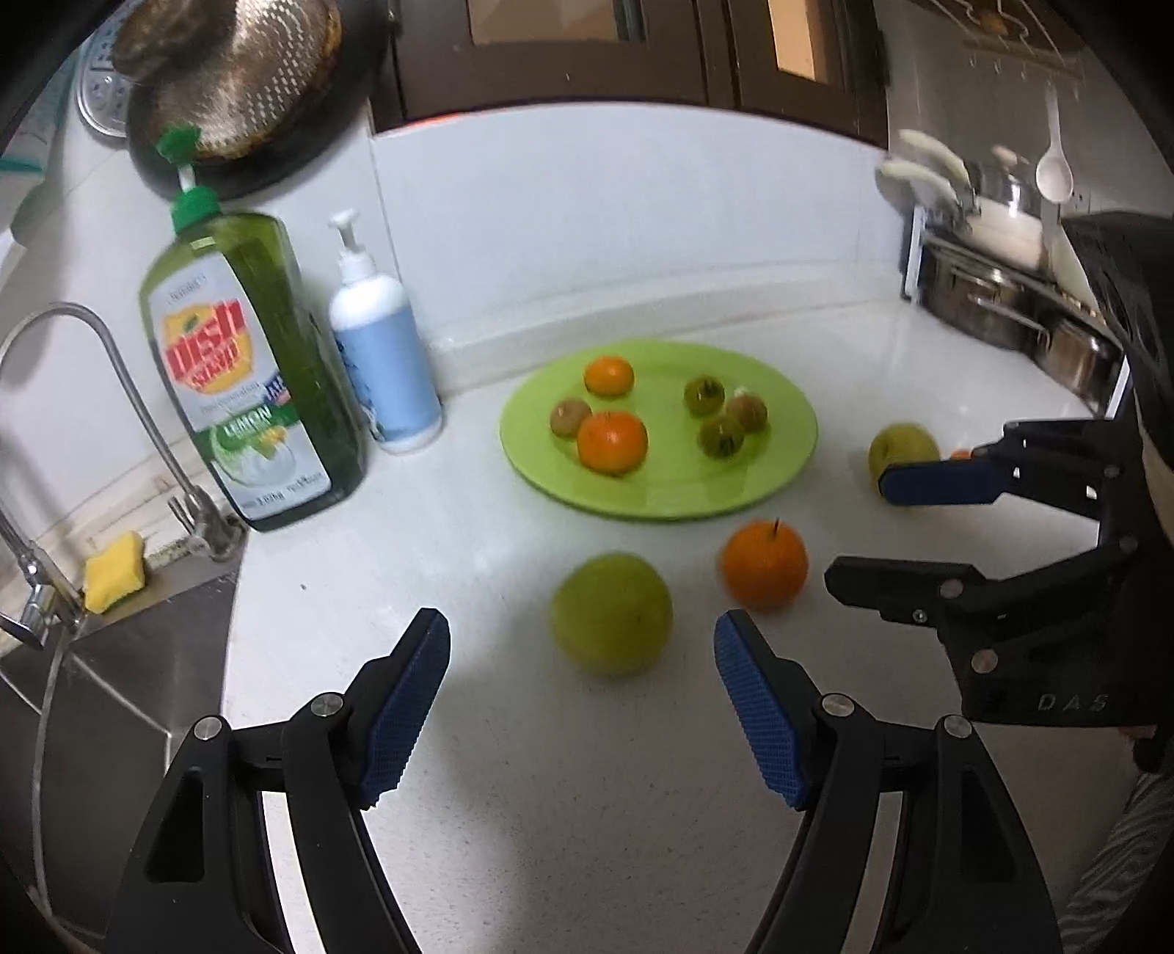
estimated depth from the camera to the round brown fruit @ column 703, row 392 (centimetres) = 30
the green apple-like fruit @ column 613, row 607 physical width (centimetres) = 5
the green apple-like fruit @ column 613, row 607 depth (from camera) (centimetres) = 16
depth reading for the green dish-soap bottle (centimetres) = 22
